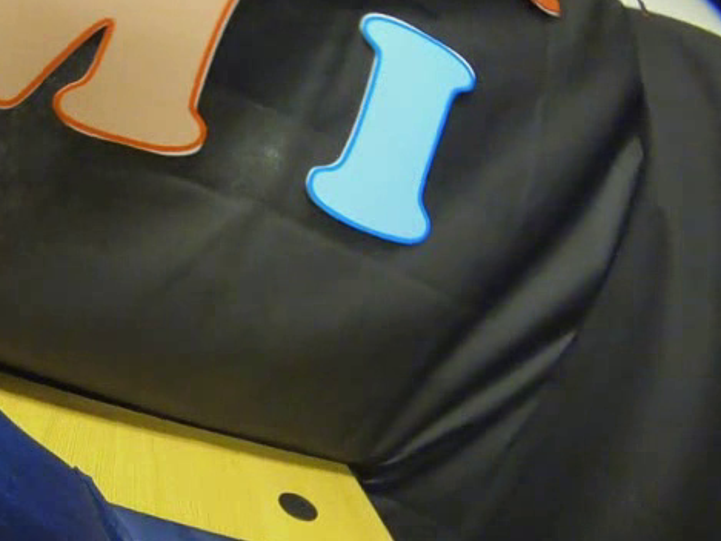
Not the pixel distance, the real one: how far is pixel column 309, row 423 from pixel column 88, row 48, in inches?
It's about 20.2 inches.

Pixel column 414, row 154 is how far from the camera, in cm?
54.9 centimetres, roughly.

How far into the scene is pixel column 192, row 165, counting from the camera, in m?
About 0.422 metres from the camera.

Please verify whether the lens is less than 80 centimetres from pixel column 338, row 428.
yes

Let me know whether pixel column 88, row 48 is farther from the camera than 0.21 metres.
yes

